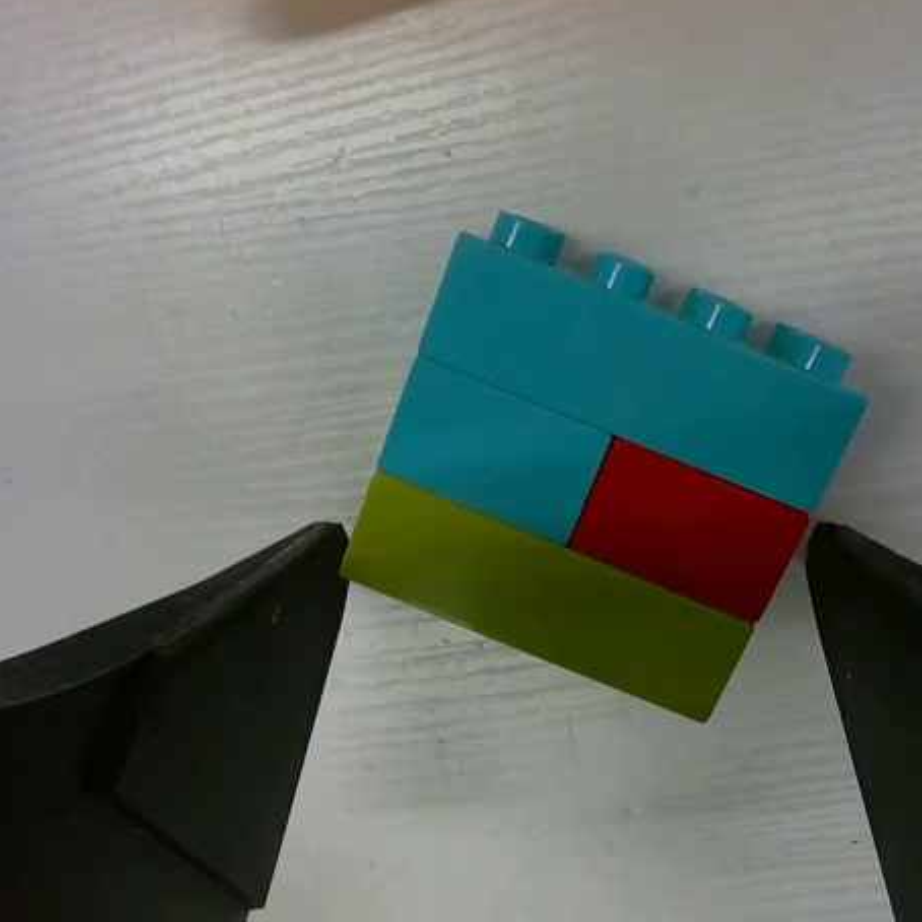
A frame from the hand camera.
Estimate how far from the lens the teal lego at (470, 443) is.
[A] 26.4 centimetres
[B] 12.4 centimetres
[B]

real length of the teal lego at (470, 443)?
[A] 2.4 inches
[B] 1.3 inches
[B]

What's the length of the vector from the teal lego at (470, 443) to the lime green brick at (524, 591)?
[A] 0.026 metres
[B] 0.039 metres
[A]

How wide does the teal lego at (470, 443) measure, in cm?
1.9 centimetres

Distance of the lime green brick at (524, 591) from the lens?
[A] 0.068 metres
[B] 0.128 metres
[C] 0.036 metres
[B]

